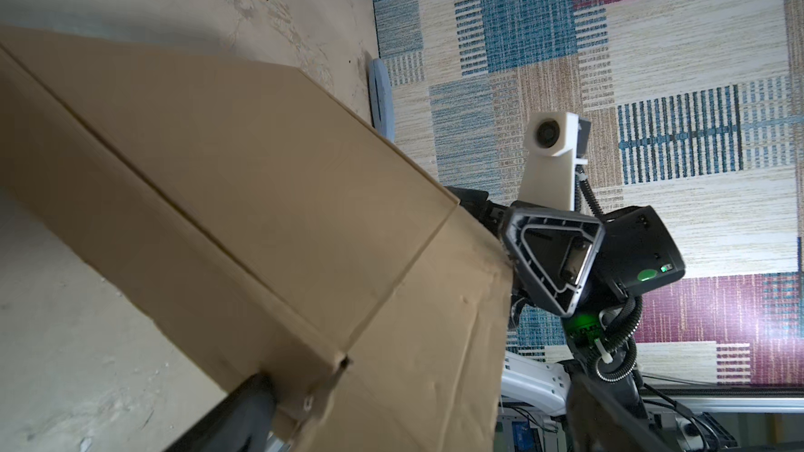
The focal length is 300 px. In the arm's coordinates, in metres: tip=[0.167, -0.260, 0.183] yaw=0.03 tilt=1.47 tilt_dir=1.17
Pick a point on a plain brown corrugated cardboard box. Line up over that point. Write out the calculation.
Plain brown corrugated cardboard box: at (295, 253)
Going straight down, the gripper lands at: (415, 392)
Gap right in the image ≈ -0.029 m
Gap up in the image ≈ 0.035 m
Image right, in the arm's axes = (cos(yaw), sin(yaw)) = (cos(0.03), sin(0.03)) = (1.000, 0.030)
Image up, in the arm's axes = (-sin(yaw), cos(yaw)) = (-0.030, 1.000)
Move = gap right · image right + gap up · image up = -0.029 · (1.000, 0.030) + 0.035 · (-0.030, 1.000) = (-0.030, 0.034) m
New position = tip + move = (0.167, -0.260) + (-0.030, 0.034) = (0.137, -0.226) m
Length of the move = √((-0.030)² + 0.034²) = 0.045 m
Already lined up (within 0.02 m)? 0.045 ≥ 0.02, so no
